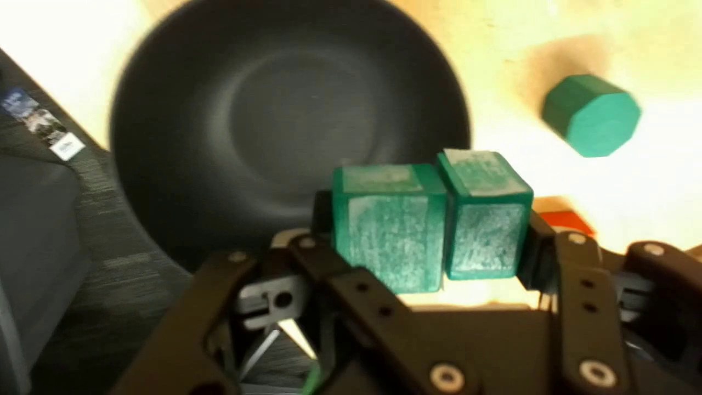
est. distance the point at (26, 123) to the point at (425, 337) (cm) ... 137.9
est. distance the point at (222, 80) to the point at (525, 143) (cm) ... 19.4
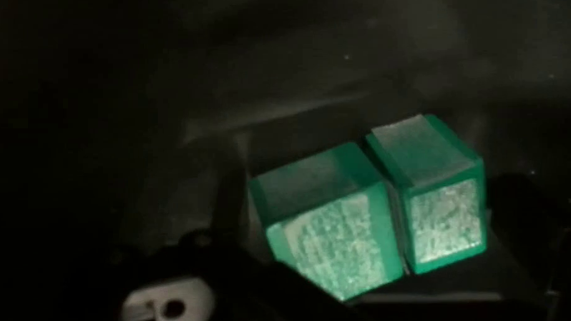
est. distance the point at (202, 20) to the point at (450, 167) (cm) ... 8.8
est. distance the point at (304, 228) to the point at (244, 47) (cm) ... 6.1
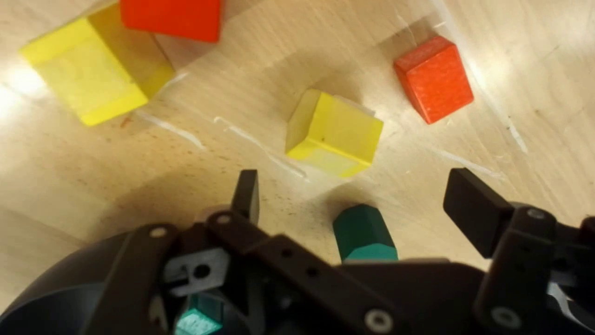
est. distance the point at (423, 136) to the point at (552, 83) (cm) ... 8.8
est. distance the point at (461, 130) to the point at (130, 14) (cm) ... 20.0
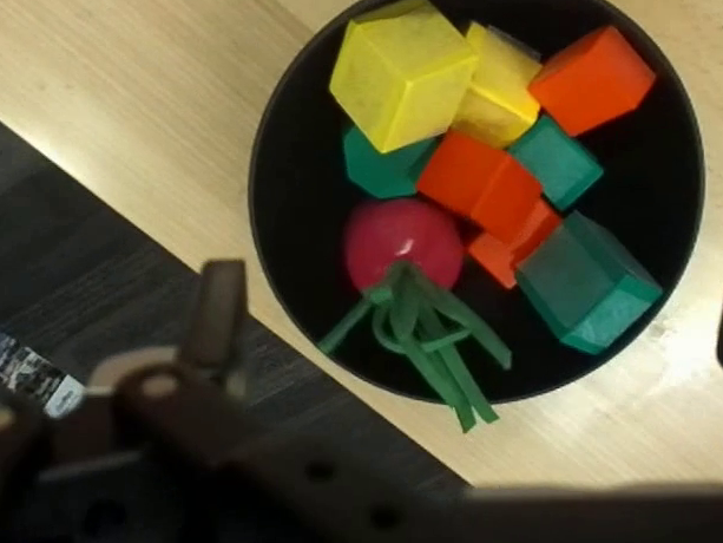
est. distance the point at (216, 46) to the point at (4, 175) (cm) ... 98.1
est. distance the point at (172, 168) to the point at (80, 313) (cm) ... 99.1
